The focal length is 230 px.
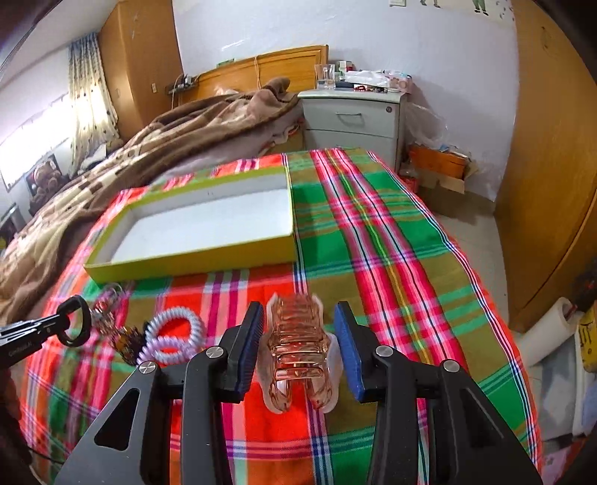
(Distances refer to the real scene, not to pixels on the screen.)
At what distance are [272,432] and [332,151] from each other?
425 millimetres

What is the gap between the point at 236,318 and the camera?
177mm

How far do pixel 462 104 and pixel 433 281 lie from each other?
3.908 feet

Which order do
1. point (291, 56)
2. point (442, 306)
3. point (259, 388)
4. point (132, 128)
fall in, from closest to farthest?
point (259, 388), point (442, 306), point (291, 56), point (132, 128)

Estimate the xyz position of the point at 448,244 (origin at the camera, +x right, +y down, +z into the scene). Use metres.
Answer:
(0.159, -0.007, 0.203)

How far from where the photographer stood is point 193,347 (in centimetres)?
15.1

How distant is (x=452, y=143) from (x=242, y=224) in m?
1.214

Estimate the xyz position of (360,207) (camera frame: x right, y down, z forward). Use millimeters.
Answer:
(75, -51, 260)

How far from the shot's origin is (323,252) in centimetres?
21.6

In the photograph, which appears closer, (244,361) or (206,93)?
(244,361)

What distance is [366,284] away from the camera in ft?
0.610

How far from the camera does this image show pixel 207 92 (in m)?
1.402

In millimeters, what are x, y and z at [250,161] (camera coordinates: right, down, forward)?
(-86, -165, 398)

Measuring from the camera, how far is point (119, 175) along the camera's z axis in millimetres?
479

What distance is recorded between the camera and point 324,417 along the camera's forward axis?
11.4cm

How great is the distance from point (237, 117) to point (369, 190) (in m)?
0.933

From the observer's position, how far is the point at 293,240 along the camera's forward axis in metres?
0.197

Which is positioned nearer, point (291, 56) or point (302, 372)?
point (302, 372)

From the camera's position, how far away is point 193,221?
0.928 feet

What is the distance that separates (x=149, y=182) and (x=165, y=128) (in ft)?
2.651

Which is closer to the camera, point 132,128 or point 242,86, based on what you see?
point 242,86

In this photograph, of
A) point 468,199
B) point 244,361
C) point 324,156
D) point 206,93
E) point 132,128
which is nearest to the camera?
point 244,361

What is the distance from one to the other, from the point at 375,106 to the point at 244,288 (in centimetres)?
79.0
